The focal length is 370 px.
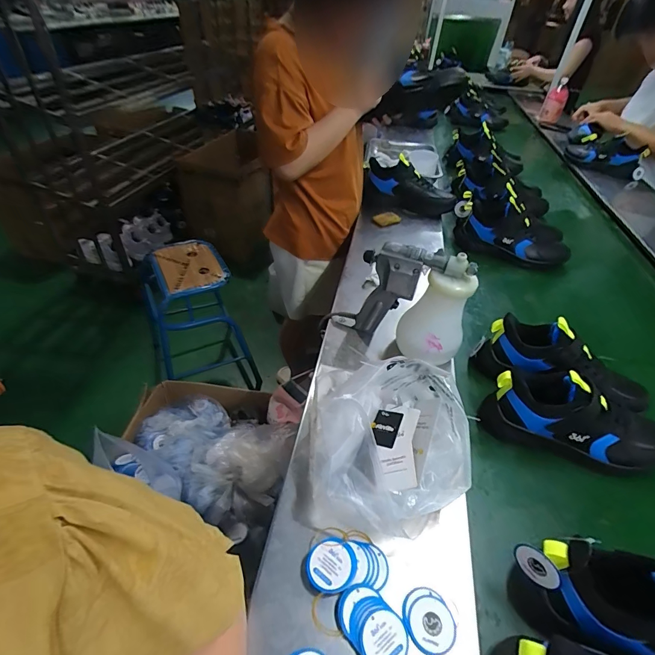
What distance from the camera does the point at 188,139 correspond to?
6.216ft

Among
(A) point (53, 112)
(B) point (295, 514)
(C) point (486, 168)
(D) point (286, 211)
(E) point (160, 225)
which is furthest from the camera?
(E) point (160, 225)

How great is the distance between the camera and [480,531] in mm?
481

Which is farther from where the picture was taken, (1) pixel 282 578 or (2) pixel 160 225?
(2) pixel 160 225

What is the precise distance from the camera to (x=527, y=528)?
0.486 meters

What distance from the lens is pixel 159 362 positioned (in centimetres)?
152.0

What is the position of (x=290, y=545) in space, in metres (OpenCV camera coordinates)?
(-0.043, 0.251, 0.427)

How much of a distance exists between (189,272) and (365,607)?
1021 mm

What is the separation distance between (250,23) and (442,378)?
2106 mm

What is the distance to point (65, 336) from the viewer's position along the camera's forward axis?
4.986 feet

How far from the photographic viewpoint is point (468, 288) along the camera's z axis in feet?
1.830

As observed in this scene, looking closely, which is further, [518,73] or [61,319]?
[518,73]

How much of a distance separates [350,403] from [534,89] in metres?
2.682

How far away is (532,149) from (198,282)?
172.6 cm

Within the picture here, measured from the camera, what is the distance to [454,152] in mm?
1392

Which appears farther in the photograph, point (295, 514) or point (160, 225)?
point (160, 225)

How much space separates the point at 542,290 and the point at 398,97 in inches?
22.26

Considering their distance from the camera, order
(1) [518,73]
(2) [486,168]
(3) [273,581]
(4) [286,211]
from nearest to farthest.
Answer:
(3) [273,581], (4) [286,211], (2) [486,168], (1) [518,73]

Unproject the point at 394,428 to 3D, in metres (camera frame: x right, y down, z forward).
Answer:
(0.090, 0.135, 0.496)

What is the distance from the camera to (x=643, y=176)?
133.6cm

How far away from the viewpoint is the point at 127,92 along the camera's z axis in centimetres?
132.5

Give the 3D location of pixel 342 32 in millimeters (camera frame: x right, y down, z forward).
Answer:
(31, -589, 741)

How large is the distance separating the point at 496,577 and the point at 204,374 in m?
1.161
